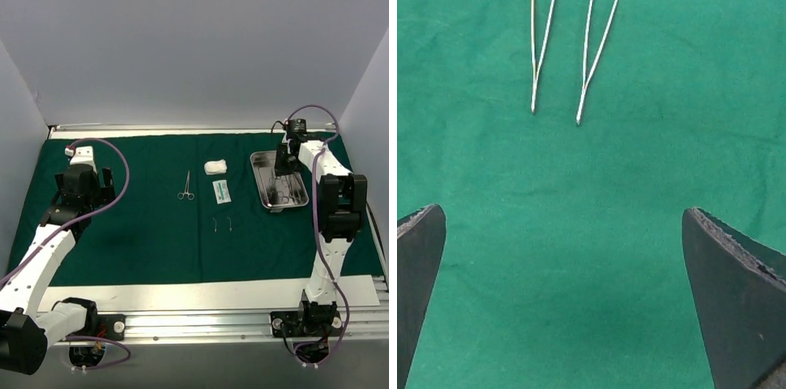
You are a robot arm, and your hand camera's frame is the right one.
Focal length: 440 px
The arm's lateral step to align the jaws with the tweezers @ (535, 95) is 3 cm to the left.
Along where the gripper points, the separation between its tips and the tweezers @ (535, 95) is 17 cm.
